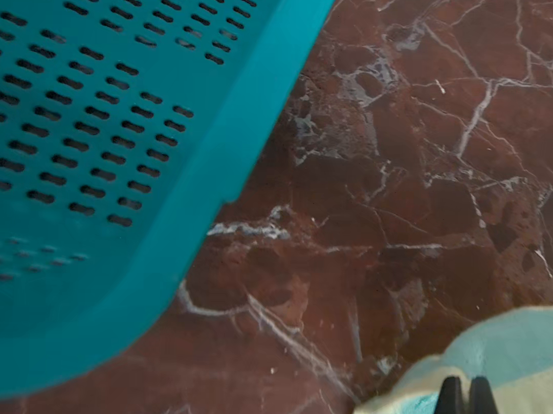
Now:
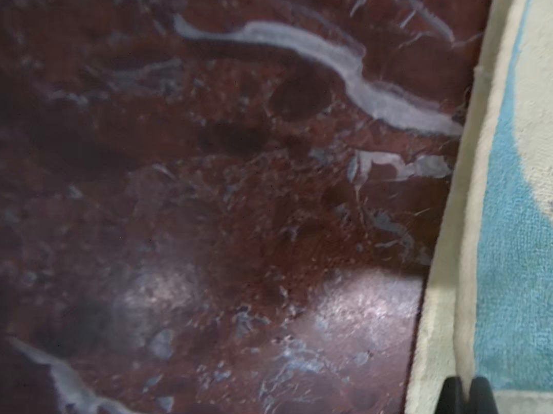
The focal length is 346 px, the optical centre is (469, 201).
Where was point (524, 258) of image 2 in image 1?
out of view
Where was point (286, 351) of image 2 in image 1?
out of view
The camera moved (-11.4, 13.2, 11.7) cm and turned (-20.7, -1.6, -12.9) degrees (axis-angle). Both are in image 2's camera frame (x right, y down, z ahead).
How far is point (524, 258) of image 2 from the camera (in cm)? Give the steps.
In image 1: out of view, so can't triangulate
Estimated depth ≈ 14.3 cm
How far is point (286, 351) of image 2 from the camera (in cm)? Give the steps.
In image 1: out of view, so can't triangulate
Estimated depth ≈ 11.9 cm
